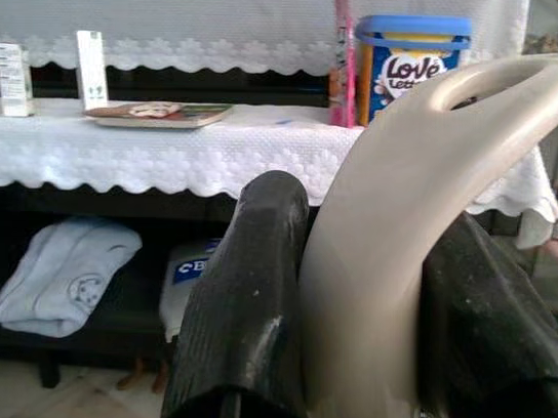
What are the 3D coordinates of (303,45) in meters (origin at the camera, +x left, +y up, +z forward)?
(-0.054, 0.364, 0.889)

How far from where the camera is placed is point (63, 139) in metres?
0.701

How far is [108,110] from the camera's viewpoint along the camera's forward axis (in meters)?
0.718

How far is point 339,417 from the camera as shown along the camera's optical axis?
6.4 cm

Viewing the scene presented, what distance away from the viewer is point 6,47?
73.6 cm

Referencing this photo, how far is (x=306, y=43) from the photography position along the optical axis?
88.7 cm

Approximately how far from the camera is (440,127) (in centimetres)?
6.2

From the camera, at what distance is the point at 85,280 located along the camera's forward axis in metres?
0.742

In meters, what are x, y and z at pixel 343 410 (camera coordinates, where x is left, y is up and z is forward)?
(-0.010, -0.031, 0.064)

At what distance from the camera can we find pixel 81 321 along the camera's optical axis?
0.710 meters

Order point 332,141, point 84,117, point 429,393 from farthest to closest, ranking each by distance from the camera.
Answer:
1. point 84,117
2. point 332,141
3. point 429,393

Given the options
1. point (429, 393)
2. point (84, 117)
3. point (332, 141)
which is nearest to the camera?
point (429, 393)

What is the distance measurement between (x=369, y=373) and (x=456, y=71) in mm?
53

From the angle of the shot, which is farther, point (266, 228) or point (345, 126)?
point (345, 126)

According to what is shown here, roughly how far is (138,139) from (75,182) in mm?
141

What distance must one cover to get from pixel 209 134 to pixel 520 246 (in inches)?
21.58

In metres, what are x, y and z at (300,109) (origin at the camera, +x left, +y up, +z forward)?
(-0.046, 0.216, 0.870)

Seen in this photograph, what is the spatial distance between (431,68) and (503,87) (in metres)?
0.701

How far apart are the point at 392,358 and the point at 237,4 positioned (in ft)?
3.116

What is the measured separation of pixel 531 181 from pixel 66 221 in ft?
2.775

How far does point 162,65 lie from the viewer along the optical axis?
0.929 metres

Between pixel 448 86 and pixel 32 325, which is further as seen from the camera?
pixel 32 325
